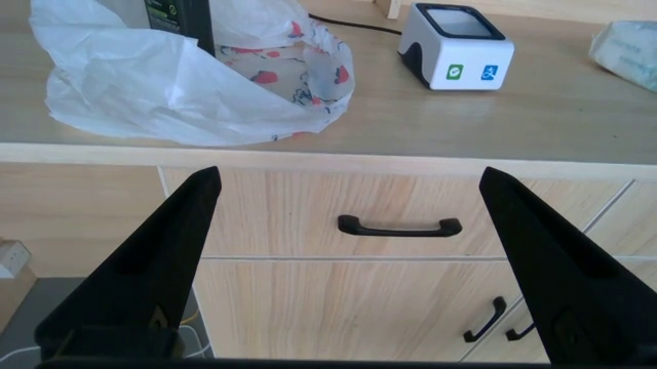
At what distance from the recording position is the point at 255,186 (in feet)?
0.923

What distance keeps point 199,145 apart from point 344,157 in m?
0.113

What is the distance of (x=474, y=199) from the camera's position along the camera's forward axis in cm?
31.3

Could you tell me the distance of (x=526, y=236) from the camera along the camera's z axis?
0.330ft

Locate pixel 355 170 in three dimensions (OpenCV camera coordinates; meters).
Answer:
(0.022, -0.016, 0.270)

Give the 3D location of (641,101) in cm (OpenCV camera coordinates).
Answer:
(40.1, -11.4, 42.5)

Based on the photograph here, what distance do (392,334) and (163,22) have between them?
50.6cm

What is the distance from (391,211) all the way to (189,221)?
239 millimetres

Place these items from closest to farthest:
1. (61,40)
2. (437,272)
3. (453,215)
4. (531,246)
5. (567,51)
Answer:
(531,246) → (61,40) → (453,215) → (437,272) → (567,51)

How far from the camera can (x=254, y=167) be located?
0.266 meters

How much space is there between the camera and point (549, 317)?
8.8 centimetres

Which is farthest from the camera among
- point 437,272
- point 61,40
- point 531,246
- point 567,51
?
point 567,51

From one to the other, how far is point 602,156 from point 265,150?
1.022ft

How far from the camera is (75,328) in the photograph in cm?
6.4

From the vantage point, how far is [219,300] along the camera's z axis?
0.421 metres

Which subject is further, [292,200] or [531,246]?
[292,200]

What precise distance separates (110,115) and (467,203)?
307 mm

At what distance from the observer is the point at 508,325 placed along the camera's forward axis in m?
0.521

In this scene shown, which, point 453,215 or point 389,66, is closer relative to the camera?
point 453,215

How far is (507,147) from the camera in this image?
1.003ft

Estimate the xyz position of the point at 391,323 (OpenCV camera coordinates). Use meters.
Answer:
(0.094, 0.195, 0.493)

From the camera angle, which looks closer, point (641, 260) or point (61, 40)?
point (61, 40)

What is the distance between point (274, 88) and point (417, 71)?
0.557 ft
